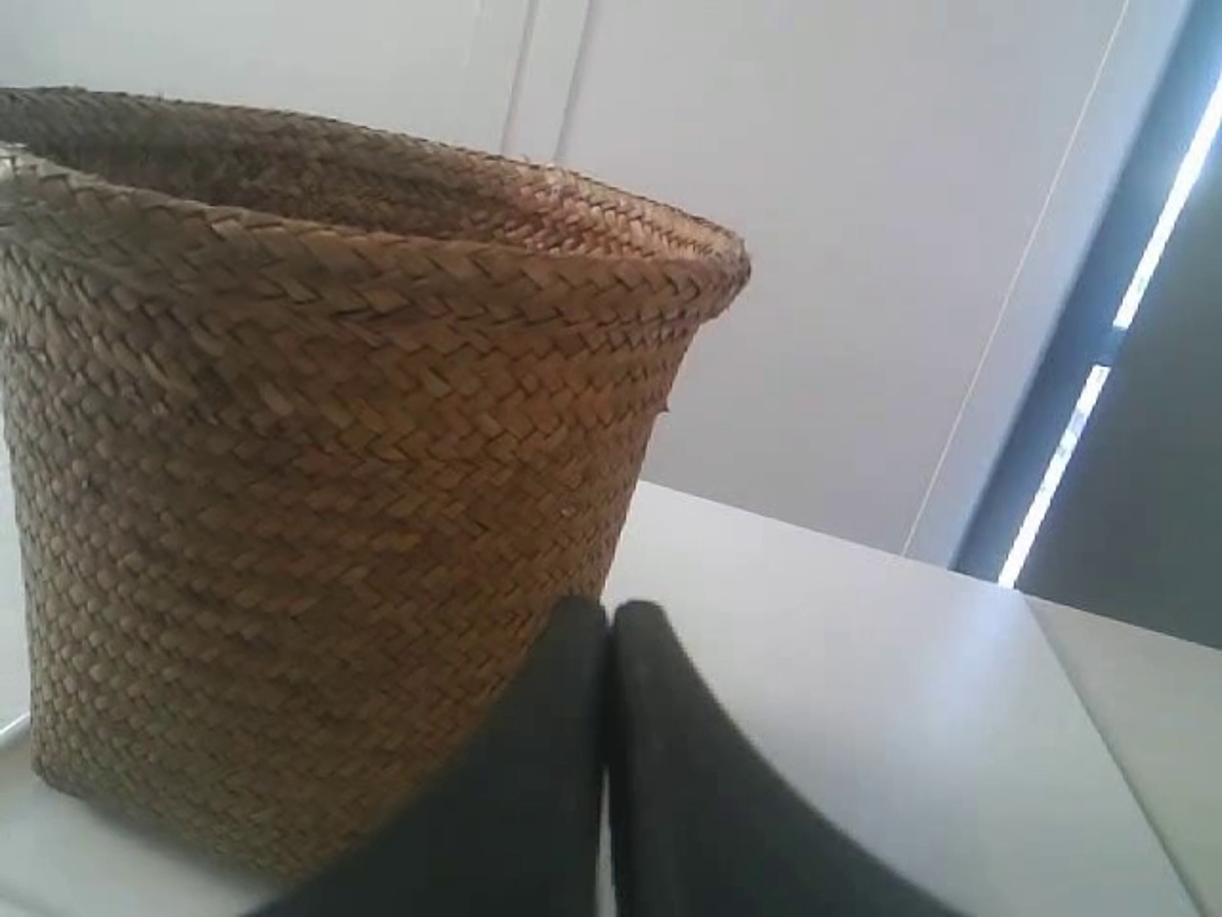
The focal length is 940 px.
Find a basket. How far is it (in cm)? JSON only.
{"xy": [327, 480], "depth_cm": 25.2}
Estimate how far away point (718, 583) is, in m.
0.614
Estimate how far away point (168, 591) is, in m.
0.276
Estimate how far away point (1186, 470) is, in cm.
79.3
